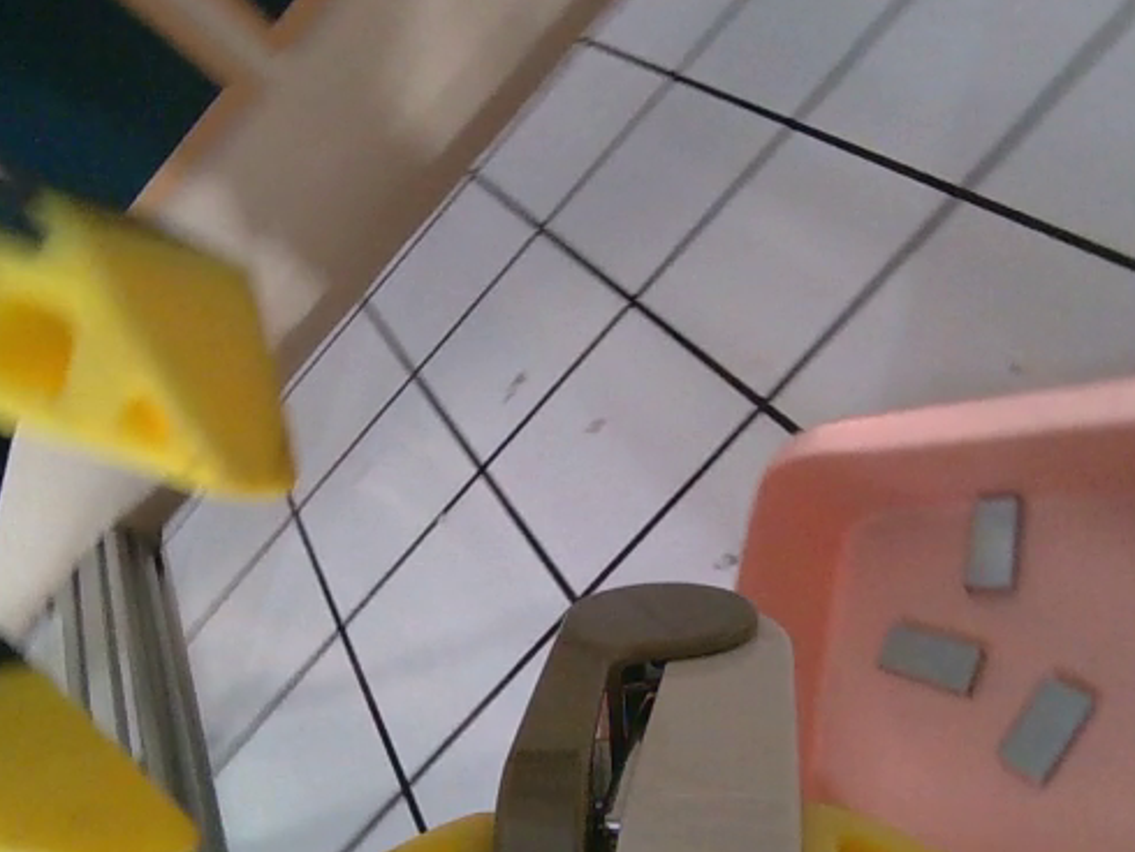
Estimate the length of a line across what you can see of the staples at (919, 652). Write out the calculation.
Actual size ≈ 2.7 cm
Opposite edges: (883, 640), (975, 671)
Apparent size = √((975 - 883)² + (671 - 640)²) = 97 px
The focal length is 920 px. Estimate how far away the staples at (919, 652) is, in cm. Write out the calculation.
Distance from the camera = focal length · actual size / apparent size = 920 · 2.7 / 97 = 25.6 cm
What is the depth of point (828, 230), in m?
0.350
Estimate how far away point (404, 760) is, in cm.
36.4
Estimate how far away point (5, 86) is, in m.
0.481
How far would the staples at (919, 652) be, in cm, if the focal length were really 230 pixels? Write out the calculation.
Distance from the camera = focal length · actual size / apparent size = 230 · 2.7 / 97 = 6.4 cm
